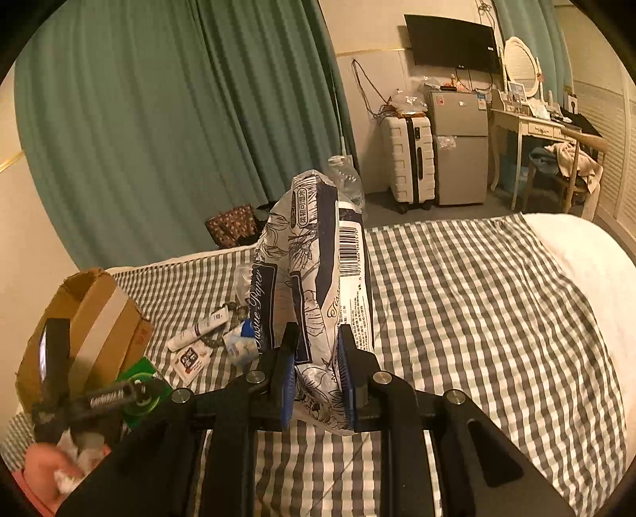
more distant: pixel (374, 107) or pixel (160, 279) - pixel (374, 107)
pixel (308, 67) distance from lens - 1.35 metres
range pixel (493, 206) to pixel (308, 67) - 1.68 metres
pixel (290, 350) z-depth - 0.09 metres
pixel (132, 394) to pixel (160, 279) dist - 0.36 metres
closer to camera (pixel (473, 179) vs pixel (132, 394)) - pixel (132, 394)
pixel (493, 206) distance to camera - 1.38 metres
